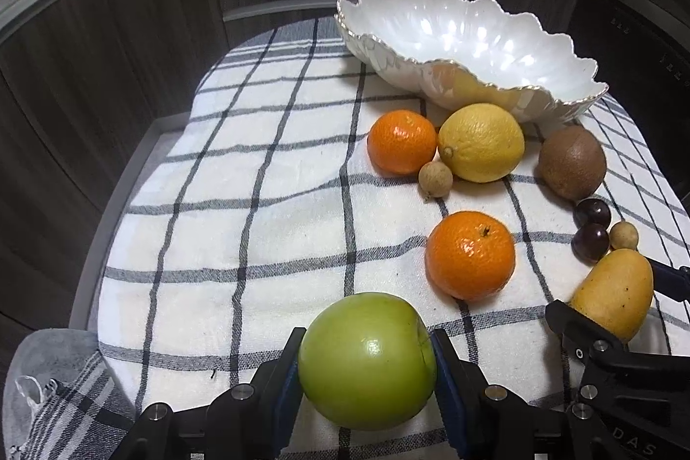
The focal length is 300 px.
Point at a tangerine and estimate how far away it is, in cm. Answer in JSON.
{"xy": [469, 256], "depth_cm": 13.4}
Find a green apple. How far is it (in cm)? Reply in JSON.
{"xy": [367, 369], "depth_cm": 7.8}
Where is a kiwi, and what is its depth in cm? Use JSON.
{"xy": [572, 163], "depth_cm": 17.1}
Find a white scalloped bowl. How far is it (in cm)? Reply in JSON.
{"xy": [458, 52], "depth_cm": 29.7}
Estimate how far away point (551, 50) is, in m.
0.259
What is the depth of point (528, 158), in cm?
22.2
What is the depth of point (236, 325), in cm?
14.7
